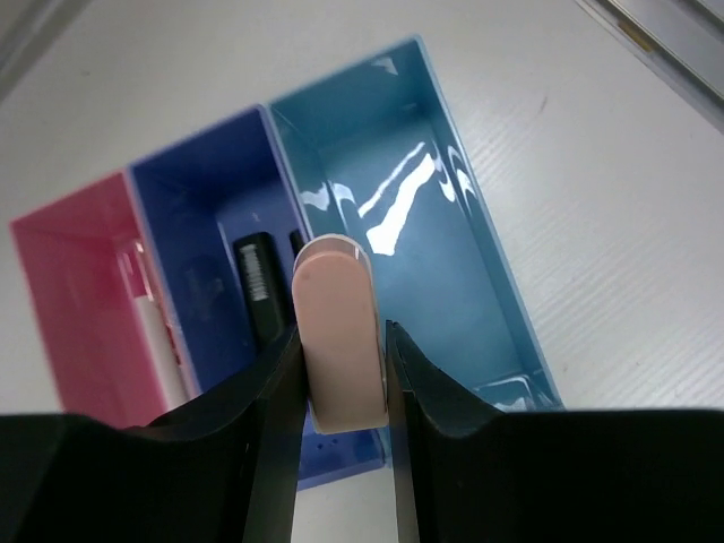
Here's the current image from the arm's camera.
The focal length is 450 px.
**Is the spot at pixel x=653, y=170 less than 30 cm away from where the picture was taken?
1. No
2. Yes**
2.

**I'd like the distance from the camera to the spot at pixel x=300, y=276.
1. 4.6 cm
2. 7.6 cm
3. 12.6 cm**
3.

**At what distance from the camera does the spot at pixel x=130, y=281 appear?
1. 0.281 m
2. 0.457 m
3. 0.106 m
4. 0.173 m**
1.

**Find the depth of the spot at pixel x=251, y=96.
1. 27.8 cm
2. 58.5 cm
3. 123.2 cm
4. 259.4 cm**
1.

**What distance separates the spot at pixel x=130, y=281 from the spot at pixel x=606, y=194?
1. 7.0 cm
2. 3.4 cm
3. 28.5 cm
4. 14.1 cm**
3.

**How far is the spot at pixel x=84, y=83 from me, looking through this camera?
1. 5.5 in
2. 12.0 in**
2.

